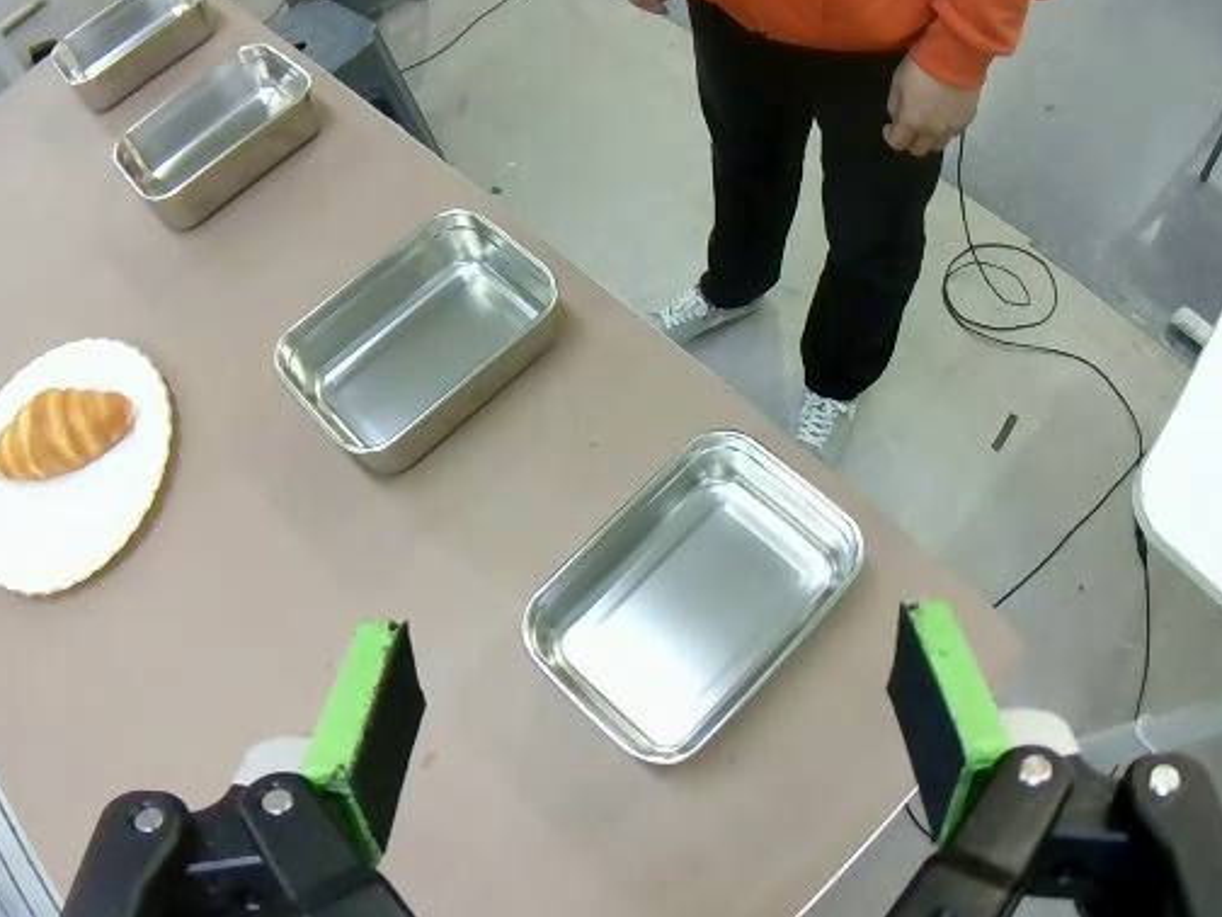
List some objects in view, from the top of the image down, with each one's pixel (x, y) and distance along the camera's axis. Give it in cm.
gray plastic stool: [347, 44], 151.8 cm
rectangular metal tray: [202, 146], 75.7 cm
rectangular metal tray: [398, 357], 63.2 cm
rectangular metal tray: [684, 605], 53.0 cm

